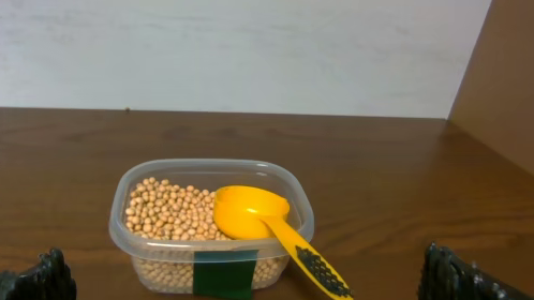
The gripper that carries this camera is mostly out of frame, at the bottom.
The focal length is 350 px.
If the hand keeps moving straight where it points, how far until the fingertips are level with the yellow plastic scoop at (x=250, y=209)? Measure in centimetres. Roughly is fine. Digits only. 17
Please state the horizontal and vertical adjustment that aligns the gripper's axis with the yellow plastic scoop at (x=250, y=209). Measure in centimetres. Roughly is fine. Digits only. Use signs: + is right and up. 1, -8
